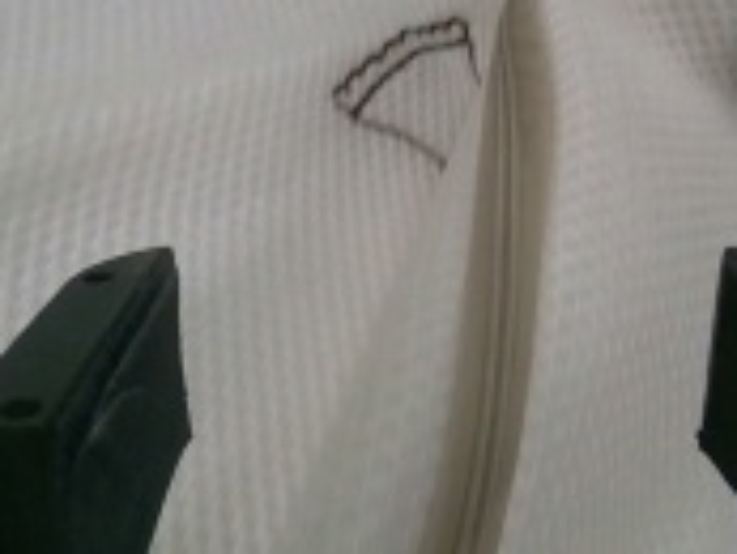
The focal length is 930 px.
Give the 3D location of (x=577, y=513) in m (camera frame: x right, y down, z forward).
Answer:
(0.035, 0.040, 0.159)

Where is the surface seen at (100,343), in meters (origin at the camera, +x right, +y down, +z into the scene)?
(-0.024, 0.006, 0.082)

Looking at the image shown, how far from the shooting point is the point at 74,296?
91mm

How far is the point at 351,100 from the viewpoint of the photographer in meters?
0.225

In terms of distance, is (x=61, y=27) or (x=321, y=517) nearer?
(x=321, y=517)

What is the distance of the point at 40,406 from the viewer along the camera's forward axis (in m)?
0.072

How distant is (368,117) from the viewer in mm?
225

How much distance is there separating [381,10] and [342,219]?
2.96 inches

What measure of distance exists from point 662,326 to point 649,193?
2.7 cm

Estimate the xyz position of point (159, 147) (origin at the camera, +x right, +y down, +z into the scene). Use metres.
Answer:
(-0.044, -0.027, 0.194)

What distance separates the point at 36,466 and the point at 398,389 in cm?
10.8

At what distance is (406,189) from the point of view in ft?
0.715

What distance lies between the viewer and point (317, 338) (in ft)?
0.609

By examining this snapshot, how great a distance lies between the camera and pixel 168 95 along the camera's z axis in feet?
0.663

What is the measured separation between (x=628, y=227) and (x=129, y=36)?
0.387ft

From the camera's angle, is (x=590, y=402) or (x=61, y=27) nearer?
(x=590, y=402)

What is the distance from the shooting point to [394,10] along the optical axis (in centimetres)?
25.2

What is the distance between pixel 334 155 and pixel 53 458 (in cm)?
15.2

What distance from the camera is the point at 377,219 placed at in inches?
8.22

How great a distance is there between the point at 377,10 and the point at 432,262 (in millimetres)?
89

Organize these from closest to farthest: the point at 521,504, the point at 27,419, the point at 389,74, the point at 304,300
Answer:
the point at 27,419 < the point at 521,504 < the point at 304,300 < the point at 389,74

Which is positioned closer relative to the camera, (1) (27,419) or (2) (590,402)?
(1) (27,419)

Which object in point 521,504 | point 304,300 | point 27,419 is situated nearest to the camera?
point 27,419
